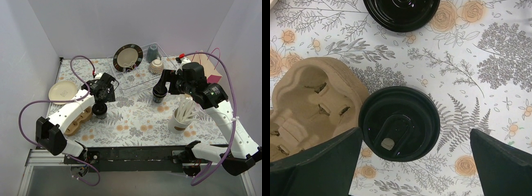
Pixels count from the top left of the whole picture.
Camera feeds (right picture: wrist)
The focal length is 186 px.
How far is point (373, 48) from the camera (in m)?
0.274
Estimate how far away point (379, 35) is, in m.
0.268
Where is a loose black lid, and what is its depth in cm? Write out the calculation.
Position in the image: (401, 10)
Endpoints: (370, 14), (434, 14)
Size in the image = 434 - 370 = 64 px
Physical size ≈ 7.7 cm
Depth = focal length · physical size / size in the image = 186 · 7.7 / 64 = 22.4 cm
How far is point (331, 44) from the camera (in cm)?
27.7
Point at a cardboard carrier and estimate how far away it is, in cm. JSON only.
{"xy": [307, 109], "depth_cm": 25.8}
